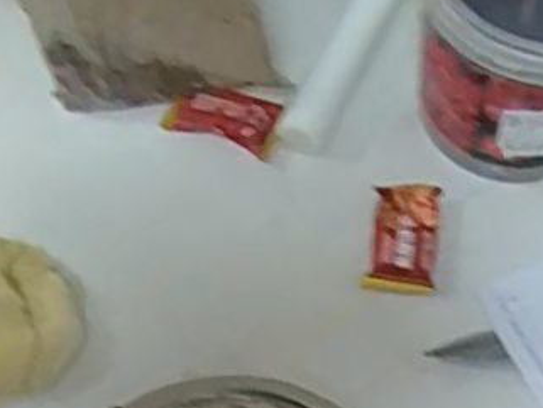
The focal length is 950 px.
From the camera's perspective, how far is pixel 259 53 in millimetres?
679

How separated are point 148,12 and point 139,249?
0.176 metres

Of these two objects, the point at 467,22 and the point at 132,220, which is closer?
the point at 467,22

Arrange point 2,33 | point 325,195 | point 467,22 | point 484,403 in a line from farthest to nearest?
point 2,33 → point 325,195 → point 484,403 → point 467,22

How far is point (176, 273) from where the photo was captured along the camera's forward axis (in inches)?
27.73

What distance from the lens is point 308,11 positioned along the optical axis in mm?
824

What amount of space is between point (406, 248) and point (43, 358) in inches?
10.16

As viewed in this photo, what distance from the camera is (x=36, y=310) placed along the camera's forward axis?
0.653 metres

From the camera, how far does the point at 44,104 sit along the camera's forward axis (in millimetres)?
760

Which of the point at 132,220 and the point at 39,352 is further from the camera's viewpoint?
the point at 132,220

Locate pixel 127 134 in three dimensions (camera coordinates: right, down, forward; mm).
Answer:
(-112, -54, 754)

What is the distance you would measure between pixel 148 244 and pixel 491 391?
27.2 centimetres

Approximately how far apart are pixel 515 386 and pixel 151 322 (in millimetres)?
258

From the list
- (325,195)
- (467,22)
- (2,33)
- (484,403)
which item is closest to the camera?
(467,22)

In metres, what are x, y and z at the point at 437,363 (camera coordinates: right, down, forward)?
(0.115, 0.111, 0.652)

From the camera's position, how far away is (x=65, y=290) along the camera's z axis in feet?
2.189

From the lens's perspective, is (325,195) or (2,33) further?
(2,33)

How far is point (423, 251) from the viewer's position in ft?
2.204

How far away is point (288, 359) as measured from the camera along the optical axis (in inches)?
26.14

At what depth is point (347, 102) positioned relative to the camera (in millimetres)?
734

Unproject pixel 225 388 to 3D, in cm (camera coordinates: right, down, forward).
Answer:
(-2.7, 10.9, 56.4)

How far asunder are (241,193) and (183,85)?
0.302 feet
